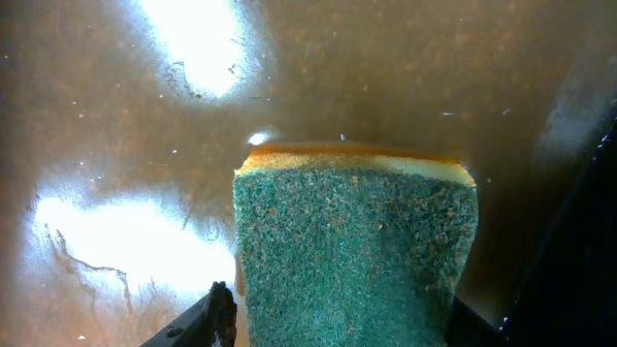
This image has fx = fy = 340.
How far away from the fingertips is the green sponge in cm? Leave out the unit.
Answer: 2.5
